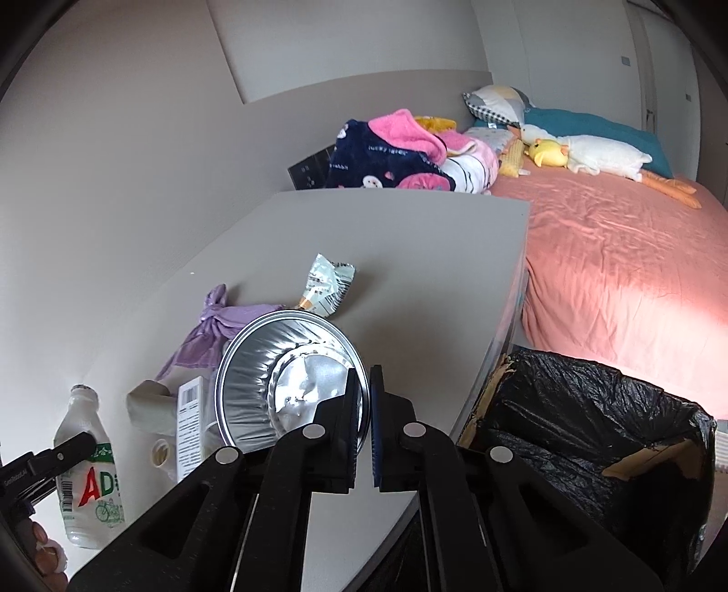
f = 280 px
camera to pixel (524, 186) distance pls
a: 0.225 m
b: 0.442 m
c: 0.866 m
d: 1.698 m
c: 0.866 m
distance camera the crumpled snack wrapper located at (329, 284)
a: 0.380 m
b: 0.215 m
b: 0.215 m
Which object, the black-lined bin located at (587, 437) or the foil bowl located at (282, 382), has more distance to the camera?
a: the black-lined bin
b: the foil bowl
a: the black-lined bin
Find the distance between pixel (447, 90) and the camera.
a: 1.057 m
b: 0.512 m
a: 1.057 m
